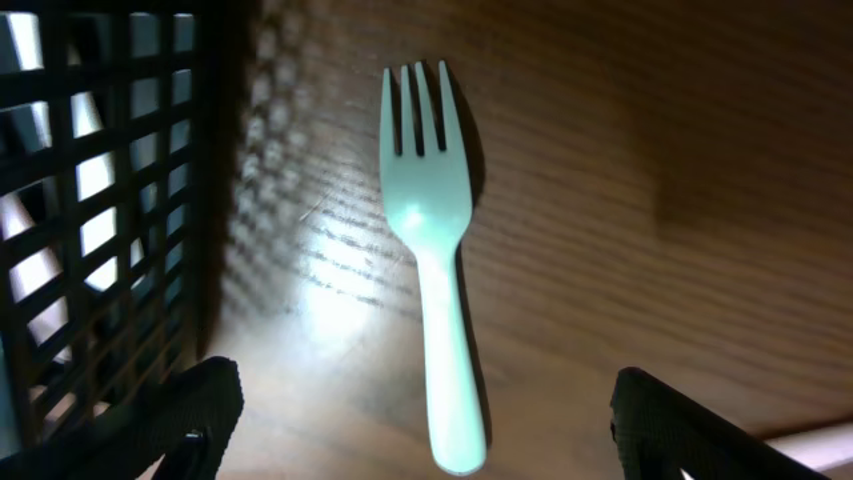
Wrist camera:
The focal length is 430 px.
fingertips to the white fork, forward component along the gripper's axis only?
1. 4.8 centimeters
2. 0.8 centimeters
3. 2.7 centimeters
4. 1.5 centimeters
1.
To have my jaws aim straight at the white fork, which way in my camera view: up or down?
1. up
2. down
1.
